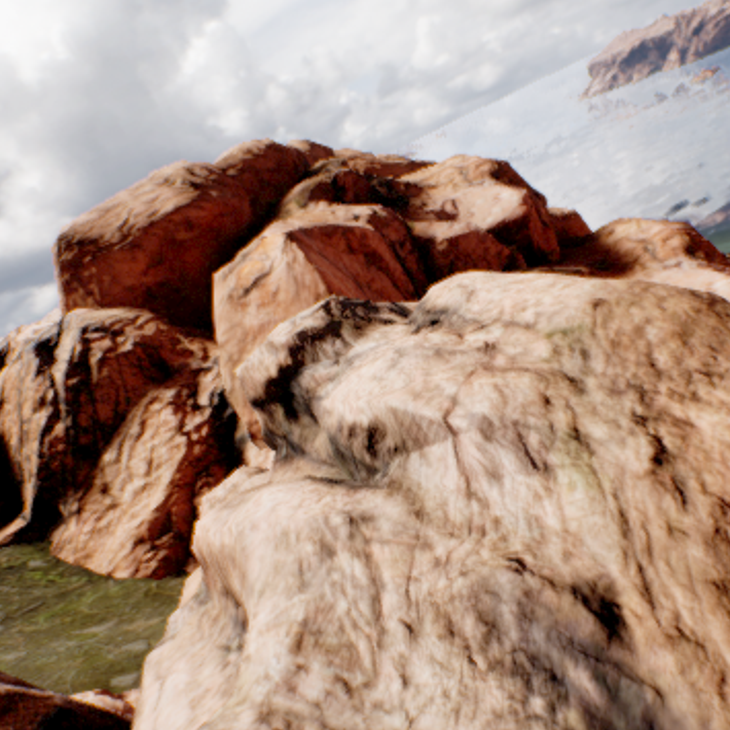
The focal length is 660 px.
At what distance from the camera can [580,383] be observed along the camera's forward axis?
2.73 metres

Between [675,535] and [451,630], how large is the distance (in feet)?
2.74

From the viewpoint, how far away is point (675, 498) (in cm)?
213

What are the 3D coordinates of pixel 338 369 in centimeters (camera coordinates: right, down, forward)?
(-16, 4, 427)

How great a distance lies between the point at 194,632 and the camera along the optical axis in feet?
14.0

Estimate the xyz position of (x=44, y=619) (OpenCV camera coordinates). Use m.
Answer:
(-13.43, 10.82, 28.05)

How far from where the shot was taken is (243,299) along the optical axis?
3232 cm

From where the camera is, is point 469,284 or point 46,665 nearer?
point 469,284

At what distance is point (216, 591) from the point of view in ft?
14.1

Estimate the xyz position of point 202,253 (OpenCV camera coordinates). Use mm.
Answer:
(-9774, -6648, 41997)

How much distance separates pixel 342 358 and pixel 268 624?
1999 millimetres

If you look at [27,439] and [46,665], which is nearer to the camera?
[46,665]

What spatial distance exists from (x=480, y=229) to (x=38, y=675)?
33.7 m

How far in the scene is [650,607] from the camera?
1971mm

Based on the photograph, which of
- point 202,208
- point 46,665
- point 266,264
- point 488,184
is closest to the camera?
point 46,665

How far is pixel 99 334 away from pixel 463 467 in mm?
37714

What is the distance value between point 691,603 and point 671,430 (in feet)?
2.13

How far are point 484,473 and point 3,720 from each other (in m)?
2.94

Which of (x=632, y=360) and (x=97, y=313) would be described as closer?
(x=632, y=360)

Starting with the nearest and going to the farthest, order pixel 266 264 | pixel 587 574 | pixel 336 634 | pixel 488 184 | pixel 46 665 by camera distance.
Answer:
pixel 587 574, pixel 336 634, pixel 46 665, pixel 266 264, pixel 488 184

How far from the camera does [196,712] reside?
325 centimetres

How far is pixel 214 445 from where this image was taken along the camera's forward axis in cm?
3457

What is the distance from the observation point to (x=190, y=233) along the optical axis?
41.2m
